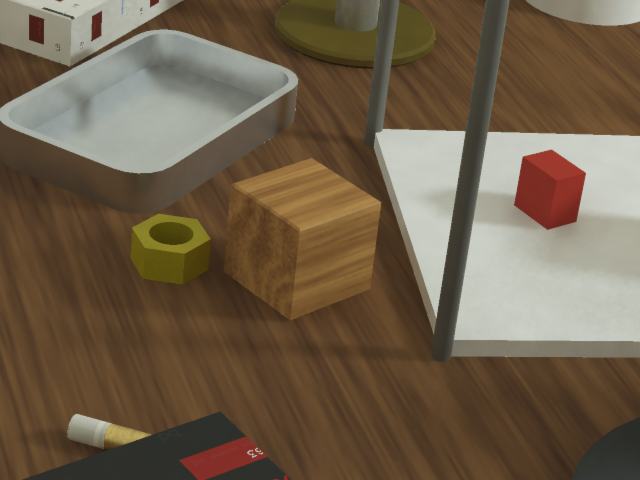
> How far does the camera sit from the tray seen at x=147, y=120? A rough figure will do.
about 936 millimetres
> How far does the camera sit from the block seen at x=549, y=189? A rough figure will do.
about 857 millimetres
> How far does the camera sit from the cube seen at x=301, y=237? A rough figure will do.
about 767 millimetres
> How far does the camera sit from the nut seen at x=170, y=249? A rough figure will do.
about 799 millimetres
